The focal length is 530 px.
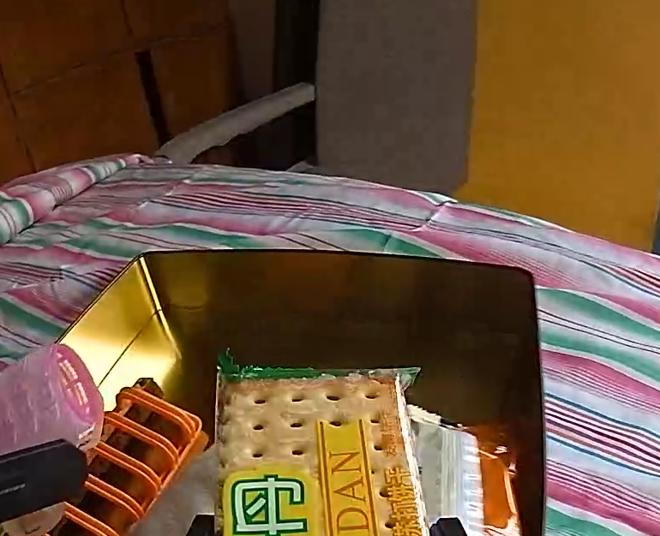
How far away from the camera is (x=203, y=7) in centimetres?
142.6

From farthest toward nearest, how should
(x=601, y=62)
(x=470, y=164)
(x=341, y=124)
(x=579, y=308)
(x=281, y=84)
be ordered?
(x=281, y=84)
(x=341, y=124)
(x=470, y=164)
(x=601, y=62)
(x=579, y=308)

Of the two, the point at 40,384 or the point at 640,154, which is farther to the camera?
the point at 640,154

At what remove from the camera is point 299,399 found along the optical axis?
0.414 feet

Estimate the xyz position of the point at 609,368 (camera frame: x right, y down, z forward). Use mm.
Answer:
(174, 54, 291)

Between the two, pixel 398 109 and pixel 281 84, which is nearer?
pixel 398 109

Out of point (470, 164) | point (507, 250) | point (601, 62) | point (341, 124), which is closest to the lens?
point (507, 250)

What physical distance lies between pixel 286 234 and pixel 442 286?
7.87 inches

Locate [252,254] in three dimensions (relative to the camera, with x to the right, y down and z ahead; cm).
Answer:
(-5.1, -0.9, 34.9)

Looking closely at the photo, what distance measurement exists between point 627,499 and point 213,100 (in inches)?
60.81

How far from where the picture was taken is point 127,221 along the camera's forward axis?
0.57 m

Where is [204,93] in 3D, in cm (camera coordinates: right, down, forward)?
(-36.6, -53.8, 150.1)

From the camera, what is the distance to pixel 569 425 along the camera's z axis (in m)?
0.26

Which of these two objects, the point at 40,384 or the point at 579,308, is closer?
the point at 40,384

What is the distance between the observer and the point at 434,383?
11.59 inches

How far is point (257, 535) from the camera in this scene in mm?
96

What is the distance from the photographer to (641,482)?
0.22 meters

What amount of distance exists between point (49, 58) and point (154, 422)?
3.815ft

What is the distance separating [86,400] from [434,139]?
0.96 metres

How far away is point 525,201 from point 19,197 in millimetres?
848

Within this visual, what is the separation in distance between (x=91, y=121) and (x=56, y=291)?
36.93 inches

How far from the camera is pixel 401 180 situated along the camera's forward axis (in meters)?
1.10

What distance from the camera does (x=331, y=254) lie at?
333mm
